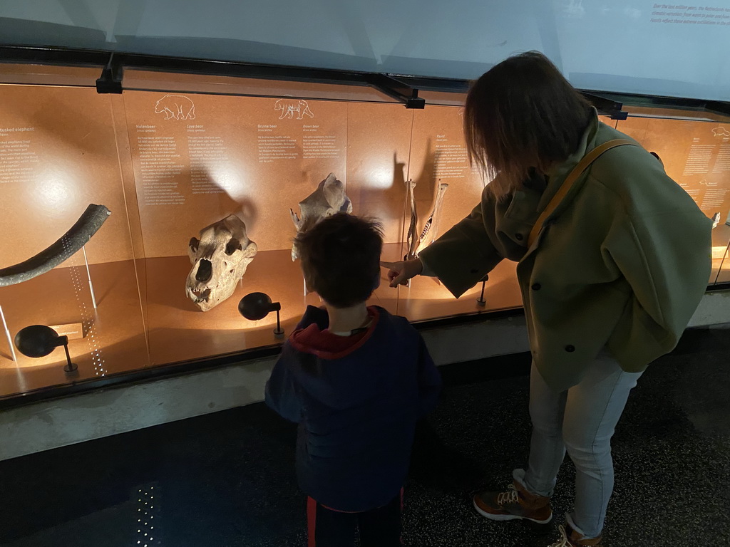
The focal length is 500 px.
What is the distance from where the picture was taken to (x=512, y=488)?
2.09 metres

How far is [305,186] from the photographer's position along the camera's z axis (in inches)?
97.4

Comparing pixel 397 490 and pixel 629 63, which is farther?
pixel 629 63

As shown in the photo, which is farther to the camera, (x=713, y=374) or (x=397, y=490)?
(x=713, y=374)

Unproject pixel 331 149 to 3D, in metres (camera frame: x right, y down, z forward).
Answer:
(-0.16, -0.60, 2.44)

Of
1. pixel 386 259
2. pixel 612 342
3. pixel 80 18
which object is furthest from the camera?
pixel 386 259

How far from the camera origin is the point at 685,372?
3.08 m

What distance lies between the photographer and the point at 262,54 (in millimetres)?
2439

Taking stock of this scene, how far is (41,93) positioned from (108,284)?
87cm

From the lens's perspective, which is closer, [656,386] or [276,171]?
[276,171]

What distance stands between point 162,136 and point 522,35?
2.01 metres

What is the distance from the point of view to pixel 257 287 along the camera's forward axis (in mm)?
2619

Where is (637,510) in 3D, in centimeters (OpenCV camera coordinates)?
(114, 99, 210)

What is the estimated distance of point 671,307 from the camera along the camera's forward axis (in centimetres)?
128

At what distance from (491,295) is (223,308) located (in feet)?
5.01

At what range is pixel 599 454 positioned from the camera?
1.65m

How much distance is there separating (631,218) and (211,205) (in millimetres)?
1836

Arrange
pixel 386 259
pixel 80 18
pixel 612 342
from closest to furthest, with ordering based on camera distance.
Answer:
pixel 612 342, pixel 80 18, pixel 386 259

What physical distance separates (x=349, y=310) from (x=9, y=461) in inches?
73.8

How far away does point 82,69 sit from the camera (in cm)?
202

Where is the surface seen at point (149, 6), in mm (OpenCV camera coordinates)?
(-939, -1166, 2188)

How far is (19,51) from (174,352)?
1397mm

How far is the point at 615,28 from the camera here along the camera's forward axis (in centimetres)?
294
